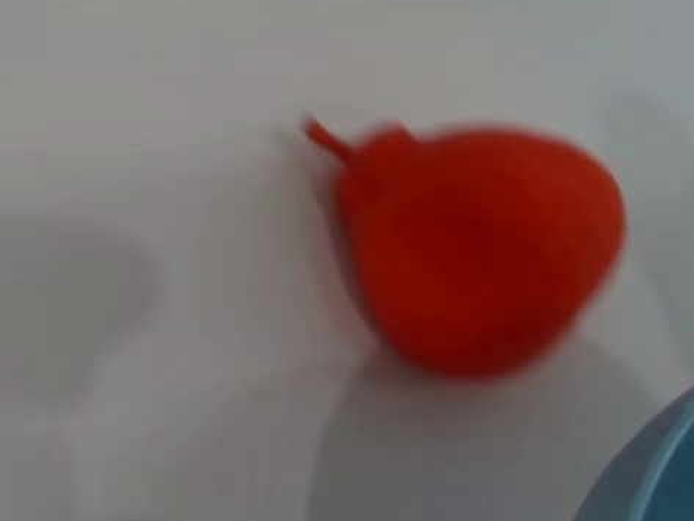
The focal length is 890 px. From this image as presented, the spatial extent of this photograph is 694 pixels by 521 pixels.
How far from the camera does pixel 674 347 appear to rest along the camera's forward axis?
32.9 centimetres

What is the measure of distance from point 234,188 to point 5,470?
0.348 feet

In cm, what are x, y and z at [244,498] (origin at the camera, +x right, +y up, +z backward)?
(-2.7, -6.2, -23.6)

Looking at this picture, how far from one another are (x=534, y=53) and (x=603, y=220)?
0.446 feet

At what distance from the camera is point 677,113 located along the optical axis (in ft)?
1.28

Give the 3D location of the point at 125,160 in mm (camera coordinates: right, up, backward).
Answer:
(-66, 30, -263)

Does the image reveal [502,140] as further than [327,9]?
No

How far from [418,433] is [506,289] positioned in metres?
0.06

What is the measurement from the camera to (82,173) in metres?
0.26

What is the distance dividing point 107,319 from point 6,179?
0.05 m

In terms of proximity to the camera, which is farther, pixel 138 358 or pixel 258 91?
pixel 258 91

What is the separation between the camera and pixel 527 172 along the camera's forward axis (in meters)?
0.24

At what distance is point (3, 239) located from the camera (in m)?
0.24

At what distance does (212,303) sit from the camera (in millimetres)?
255

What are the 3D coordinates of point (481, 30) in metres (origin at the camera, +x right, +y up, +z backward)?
(0.054, 0.093, -0.360)

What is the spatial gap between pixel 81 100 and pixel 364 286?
102 millimetres

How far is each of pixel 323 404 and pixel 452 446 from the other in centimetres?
4.3

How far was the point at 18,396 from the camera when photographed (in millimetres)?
221

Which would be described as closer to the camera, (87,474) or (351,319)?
(87,474)

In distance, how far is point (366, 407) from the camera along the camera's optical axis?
263 millimetres

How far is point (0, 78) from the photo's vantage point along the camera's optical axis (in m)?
0.26
